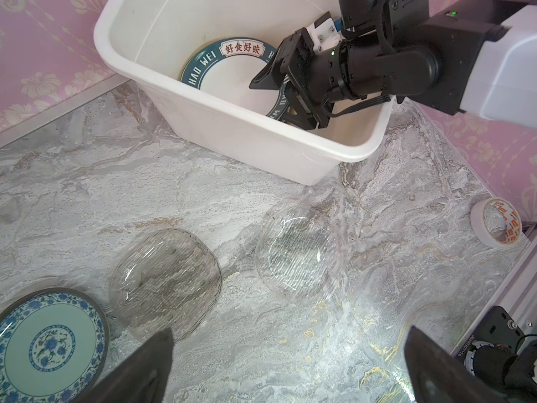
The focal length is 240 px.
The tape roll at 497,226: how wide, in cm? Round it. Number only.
10
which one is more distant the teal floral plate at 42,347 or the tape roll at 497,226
tape roll
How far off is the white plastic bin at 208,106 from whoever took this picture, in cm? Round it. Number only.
25
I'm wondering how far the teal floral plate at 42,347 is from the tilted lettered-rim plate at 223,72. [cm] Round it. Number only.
46
